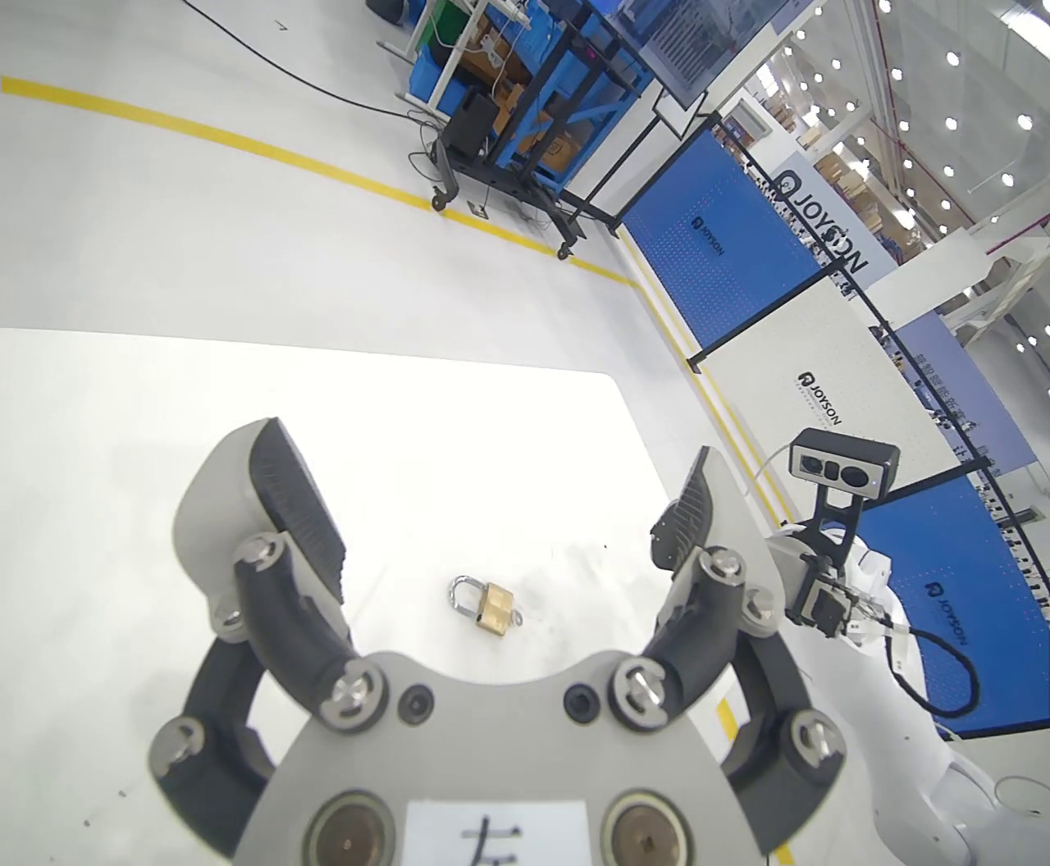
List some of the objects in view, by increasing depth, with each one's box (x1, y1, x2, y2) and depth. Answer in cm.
brass padlock: [449, 576, 523, 636]; 41.2 cm
computer monitor: [586, 0, 786, 108]; 172.0 cm
blue plastic bin: [409, 46, 468, 116]; 223.9 cm
cardboard box: [459, 16, 531, 85]; 227.4 cm
white partition panel: [704, 279, 957, 515]; 239.5 cm
cardboard box: [494, 82, 582, 173]; 258.9 cm
blue partition panel: [624, 132, 819, 346]; 273.1 cm

